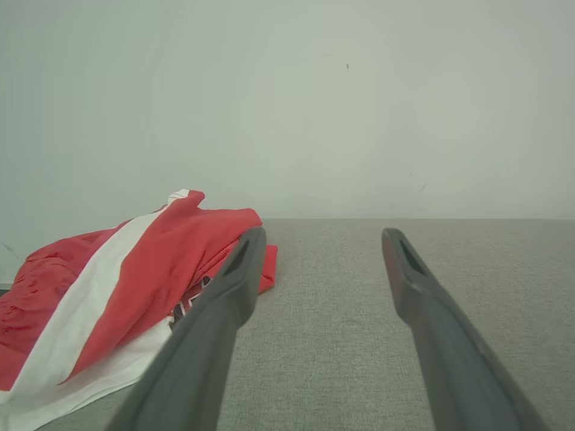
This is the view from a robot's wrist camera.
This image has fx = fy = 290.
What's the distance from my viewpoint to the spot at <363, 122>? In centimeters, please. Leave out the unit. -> 57.9
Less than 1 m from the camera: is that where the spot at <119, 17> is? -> Yes.
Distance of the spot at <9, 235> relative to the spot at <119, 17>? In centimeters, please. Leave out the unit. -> 59.0
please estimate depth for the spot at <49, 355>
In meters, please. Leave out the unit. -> 0.216
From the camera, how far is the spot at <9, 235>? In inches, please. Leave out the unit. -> 29.3
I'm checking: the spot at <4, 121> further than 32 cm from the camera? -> Yes.
